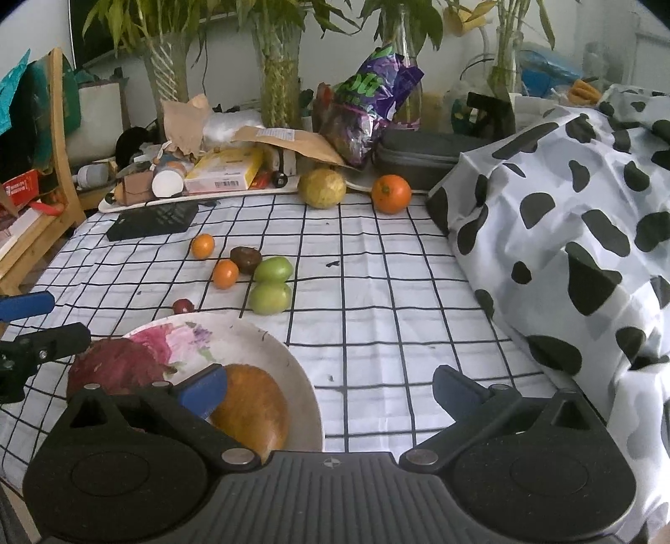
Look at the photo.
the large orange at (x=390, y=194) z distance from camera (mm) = 371
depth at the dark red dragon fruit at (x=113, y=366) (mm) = 152
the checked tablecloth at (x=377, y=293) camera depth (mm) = 295
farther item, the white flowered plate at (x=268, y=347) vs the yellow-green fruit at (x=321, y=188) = yellow-green fruit
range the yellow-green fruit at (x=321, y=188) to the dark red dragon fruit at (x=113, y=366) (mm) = 315
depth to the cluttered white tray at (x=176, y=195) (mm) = 435
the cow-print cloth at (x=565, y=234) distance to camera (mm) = 252
